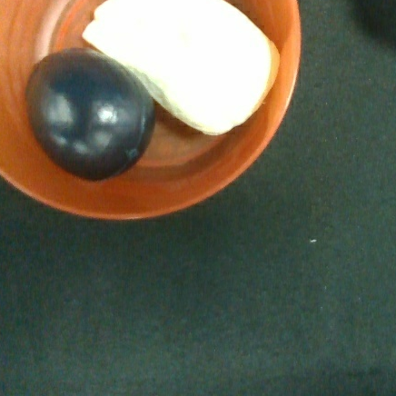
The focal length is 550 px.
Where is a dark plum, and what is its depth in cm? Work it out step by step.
Pixel: (91, 113)
Edges: (37, 63), (136, 161)
Apparent size = √((136 − 37)² + (161 − 63)²) = 139 px
Actual size ≈ 4.9 cm
Distance from the camera = focal length × actual size / apparent size = 550 × 4.9 / 139 = 19.4 cm
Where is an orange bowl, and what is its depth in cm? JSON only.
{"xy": [260, 133], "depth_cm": 19.2}
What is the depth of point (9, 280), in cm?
23.0
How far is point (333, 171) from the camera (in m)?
0.23
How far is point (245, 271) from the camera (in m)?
0.23
